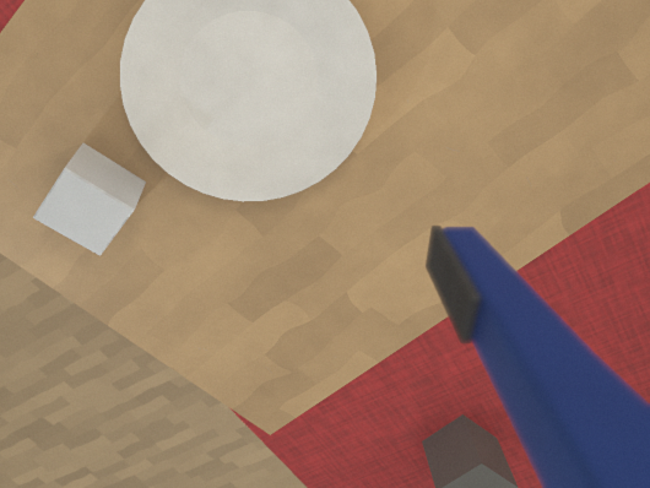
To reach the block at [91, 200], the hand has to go left.
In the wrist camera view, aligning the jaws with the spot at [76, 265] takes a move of 4.9 inches left and 7.8 inches down.
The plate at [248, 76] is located 10.7 inches from the end effector's fingertips.
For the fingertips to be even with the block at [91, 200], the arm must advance 9.1 inches.
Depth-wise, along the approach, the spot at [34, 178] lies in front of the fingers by 10.8 inches.
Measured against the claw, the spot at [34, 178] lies left.
